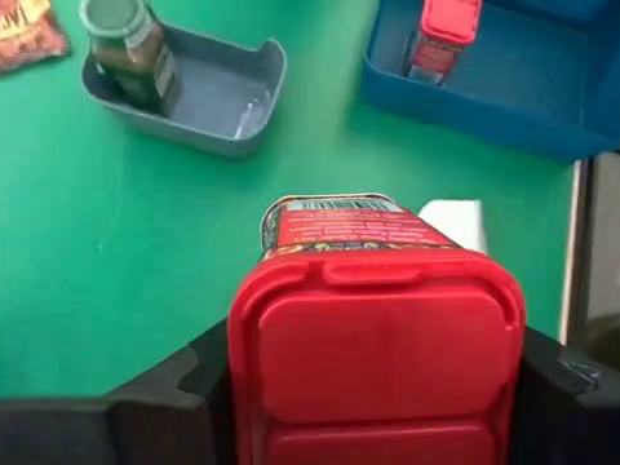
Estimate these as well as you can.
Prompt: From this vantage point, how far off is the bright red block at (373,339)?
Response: 6.0 centimetres

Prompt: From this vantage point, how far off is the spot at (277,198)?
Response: 38.6 centimetres

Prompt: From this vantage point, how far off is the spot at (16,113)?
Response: 38.5 centimetres

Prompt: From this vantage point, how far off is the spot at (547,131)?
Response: 37.5 centimetres

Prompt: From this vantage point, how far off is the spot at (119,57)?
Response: 30.8 centimetres

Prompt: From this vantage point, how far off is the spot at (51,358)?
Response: 33.7 centimetres

